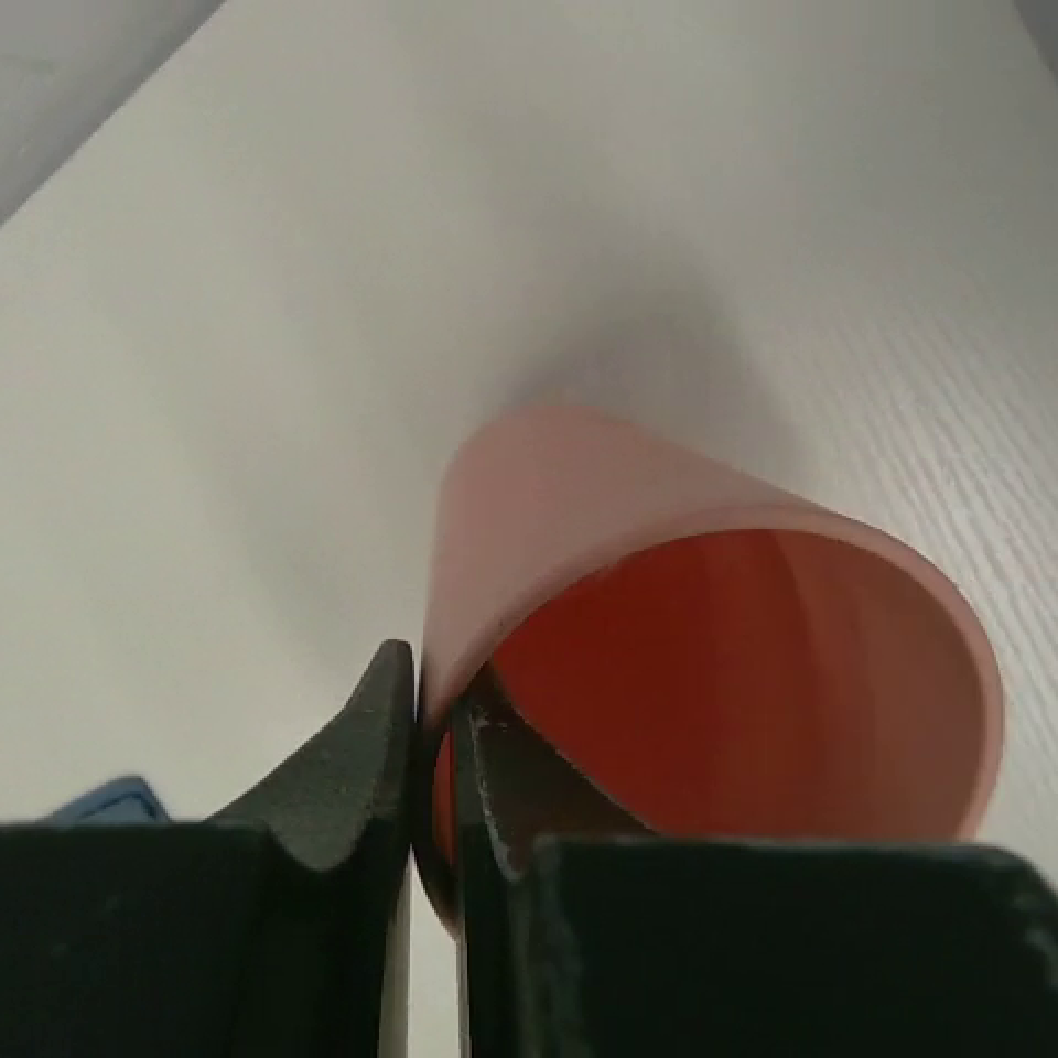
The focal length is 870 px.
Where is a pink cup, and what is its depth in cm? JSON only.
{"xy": [759, 671], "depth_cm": 18.1}
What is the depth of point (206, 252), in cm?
27.0
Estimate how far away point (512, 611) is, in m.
0.108
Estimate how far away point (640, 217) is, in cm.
22.5
